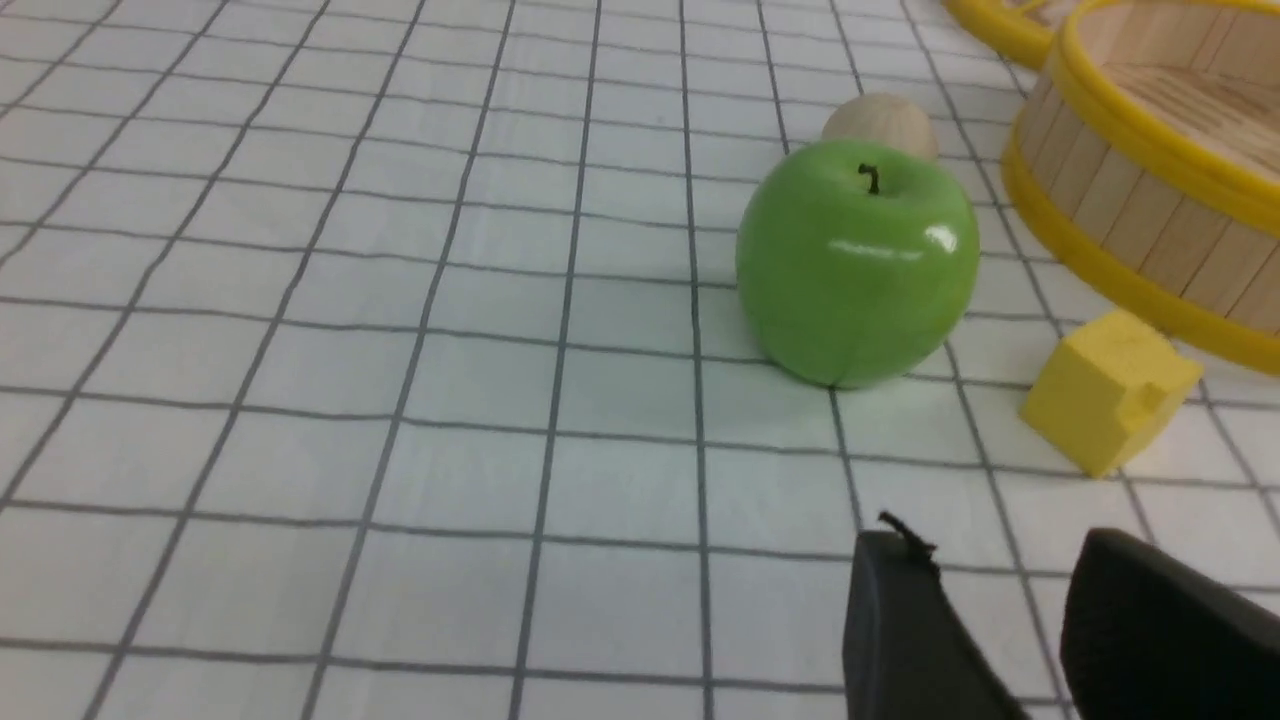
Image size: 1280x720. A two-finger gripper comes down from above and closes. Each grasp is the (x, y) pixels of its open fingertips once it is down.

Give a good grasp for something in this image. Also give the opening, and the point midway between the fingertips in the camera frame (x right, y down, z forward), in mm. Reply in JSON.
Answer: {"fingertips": [[737, 209], [983, 310]], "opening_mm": 90, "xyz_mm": [72, -39, 309]}

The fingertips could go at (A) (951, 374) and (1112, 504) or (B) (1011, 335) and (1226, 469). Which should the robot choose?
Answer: B

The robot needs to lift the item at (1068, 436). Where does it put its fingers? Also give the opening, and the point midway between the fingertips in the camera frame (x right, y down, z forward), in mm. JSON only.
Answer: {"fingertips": [[1017, 342], [1183, 496]], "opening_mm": 77, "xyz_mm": [157, 15, 316]}

